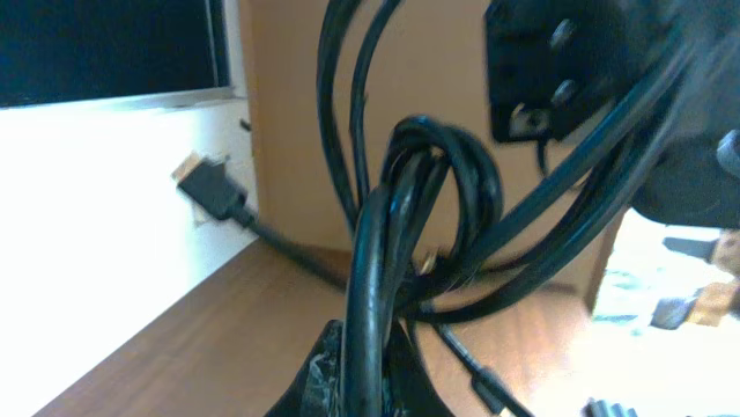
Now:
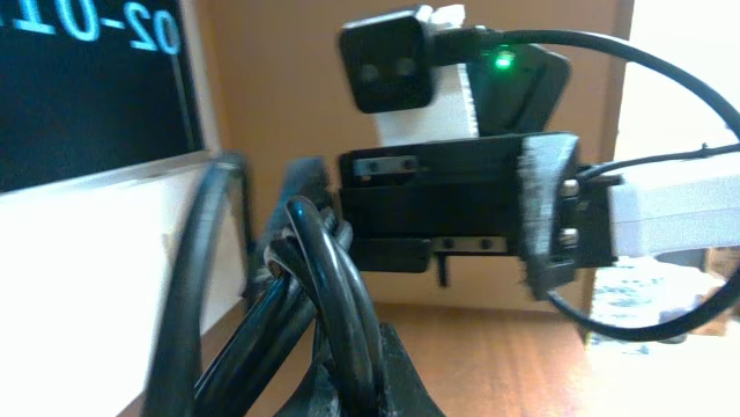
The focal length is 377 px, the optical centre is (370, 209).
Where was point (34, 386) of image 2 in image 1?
[64, 295]
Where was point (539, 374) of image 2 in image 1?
[542, 339]
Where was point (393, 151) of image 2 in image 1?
moved
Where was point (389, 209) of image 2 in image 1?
moved
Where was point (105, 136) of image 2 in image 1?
[135, 58]
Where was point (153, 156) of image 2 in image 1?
[179, 86]
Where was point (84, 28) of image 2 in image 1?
out of view
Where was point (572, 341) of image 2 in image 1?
[578, 312]
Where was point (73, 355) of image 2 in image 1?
[99, 271]
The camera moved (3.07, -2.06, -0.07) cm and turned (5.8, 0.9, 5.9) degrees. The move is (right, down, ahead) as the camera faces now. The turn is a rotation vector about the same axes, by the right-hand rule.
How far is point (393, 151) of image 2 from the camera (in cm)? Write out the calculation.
Same point in image 1: it moved, so can't triangulate
Depth by eye: about 20.0 cm
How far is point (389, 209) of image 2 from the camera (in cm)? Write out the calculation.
Same point in image 1: it moved, so can't triangulate
Depth by eye: about 21.0 cm
